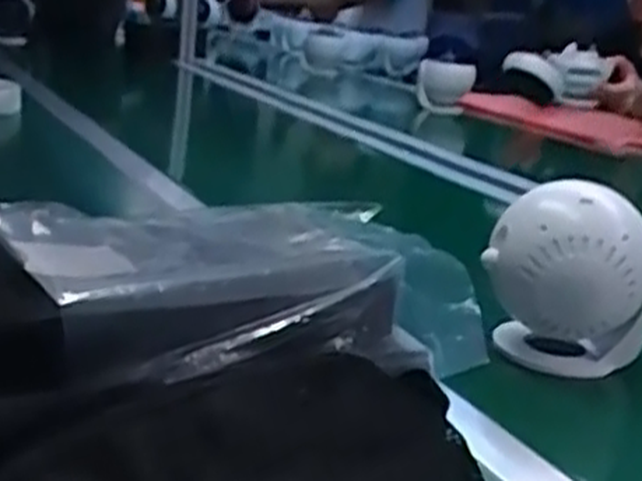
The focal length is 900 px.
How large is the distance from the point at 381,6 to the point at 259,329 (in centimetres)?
215.3

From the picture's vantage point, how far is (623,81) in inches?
59.79

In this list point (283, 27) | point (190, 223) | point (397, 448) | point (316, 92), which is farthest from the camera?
point (283, 27)

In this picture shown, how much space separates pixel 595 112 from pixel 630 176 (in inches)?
5.84

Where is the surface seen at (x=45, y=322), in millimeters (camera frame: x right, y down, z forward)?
(-128, 38, 418)

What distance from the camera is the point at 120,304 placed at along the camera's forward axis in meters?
0.43

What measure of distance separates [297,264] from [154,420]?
0.12m

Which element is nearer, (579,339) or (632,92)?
(579,339)

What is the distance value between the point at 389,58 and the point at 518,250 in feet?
5.56

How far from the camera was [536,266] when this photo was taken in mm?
627

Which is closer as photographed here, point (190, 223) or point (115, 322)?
point (115, 322)

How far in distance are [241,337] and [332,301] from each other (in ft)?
0.18

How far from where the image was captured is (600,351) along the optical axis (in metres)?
0.65

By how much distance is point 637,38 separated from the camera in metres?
1.83

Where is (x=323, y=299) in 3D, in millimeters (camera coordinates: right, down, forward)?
(1, 32, 483)

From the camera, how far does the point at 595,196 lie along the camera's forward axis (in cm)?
63.5

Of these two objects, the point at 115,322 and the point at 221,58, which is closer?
the point at 115,322

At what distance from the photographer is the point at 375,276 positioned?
1.656ft

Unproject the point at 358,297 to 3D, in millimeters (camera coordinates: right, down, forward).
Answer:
(21, 31, 496)

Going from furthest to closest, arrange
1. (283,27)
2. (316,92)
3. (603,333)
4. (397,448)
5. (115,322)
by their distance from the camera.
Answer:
(283,27) > (316,92) > (603,333) > (115,322) > (397,448)

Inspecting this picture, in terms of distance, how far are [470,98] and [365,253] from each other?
132.7 centimetres

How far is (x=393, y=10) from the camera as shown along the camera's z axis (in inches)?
99.30

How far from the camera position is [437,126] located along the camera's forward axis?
72.73 inches
